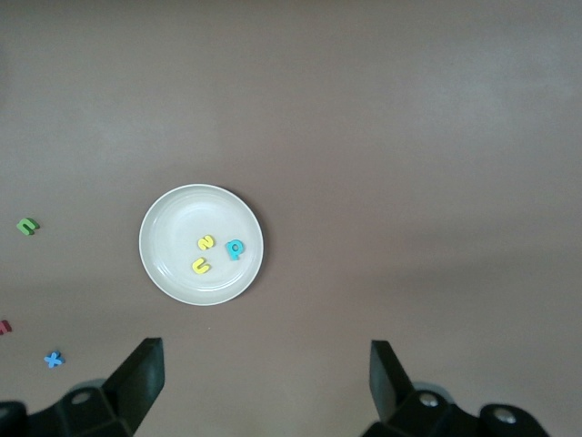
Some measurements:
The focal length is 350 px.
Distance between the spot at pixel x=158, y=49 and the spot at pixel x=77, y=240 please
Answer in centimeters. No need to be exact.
Just about 34 centimeters.
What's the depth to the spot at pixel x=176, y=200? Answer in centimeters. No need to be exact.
56 centimeters.
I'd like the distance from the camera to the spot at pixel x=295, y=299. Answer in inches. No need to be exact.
Estimated at 24 inches.
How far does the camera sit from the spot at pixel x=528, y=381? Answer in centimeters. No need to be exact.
Roughly 62 centimeters from the viewpoint.
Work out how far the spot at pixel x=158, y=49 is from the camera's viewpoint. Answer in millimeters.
About 537 millimeters from the camera.
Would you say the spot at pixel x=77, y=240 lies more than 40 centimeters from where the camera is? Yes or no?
Yes.
